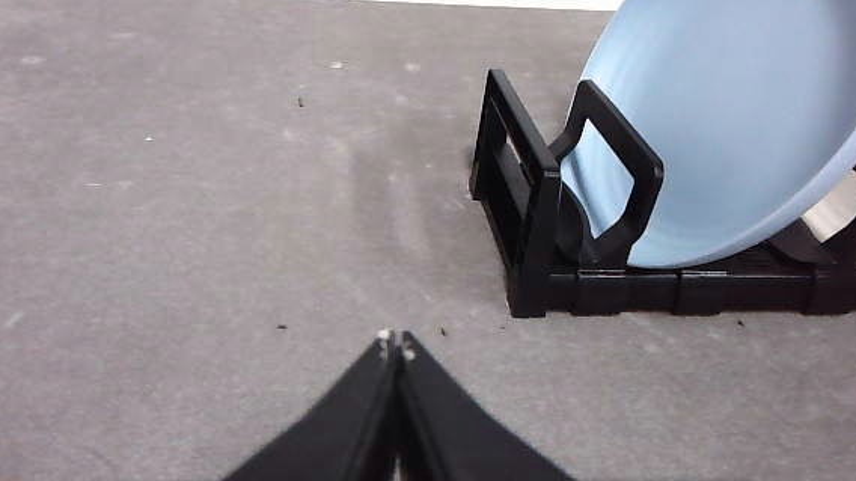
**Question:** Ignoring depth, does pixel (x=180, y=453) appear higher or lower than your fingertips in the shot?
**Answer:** Lower.

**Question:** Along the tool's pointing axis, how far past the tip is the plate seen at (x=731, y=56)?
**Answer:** Approx. 236 millimeters.

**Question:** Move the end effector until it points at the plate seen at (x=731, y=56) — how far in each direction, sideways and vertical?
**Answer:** Right: 168 millimeters and up: 26 millimeters.

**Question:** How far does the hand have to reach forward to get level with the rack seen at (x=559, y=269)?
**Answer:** Approx. 178 millimeters.

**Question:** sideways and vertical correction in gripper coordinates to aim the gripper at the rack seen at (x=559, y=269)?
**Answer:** Right: 77 millimeters and down: 64 millimeters.

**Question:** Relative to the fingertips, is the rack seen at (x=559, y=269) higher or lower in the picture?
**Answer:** Higher.

